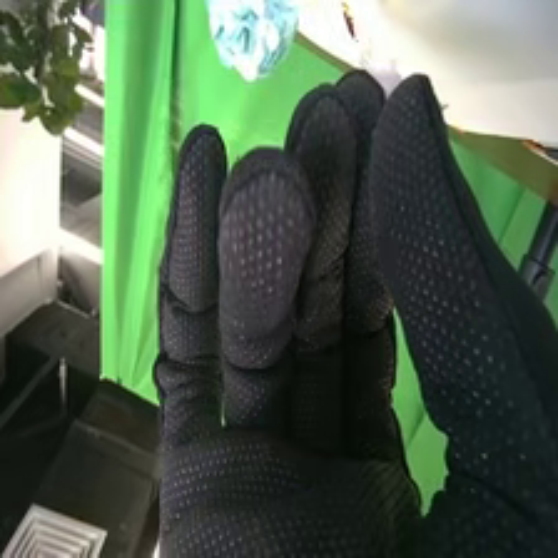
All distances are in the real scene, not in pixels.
[request] Judging from the image, how far is the spot at x=31, y=472 from the spot at x=73, y=384?
[reply] 0.47 m
[request] Locate the pale blue bloom and estimate the distance from the camera (m).
[reply] x=252, y=31, 0.13 m
